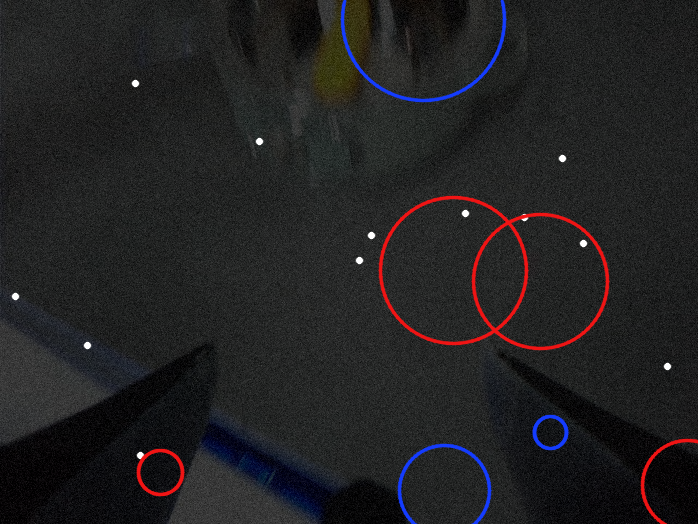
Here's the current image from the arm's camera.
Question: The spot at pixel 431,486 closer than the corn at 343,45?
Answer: yes

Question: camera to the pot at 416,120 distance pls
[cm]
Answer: around 38.9 cm

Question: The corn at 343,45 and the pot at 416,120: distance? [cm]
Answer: around 12.5 cm

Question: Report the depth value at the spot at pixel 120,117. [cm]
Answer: around 52.5 cm

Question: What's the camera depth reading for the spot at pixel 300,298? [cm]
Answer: around 44.8 cm

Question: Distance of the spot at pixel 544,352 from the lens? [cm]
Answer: around 42.0 cm

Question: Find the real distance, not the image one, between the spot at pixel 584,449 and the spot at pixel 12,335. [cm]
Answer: around 50.8 cm

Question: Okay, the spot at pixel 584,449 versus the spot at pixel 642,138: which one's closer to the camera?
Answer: the spot at pixel 584,449

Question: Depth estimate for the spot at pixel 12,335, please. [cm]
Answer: around 45.0 cm

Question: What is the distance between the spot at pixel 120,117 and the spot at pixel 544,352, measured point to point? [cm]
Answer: around 48.3 cm

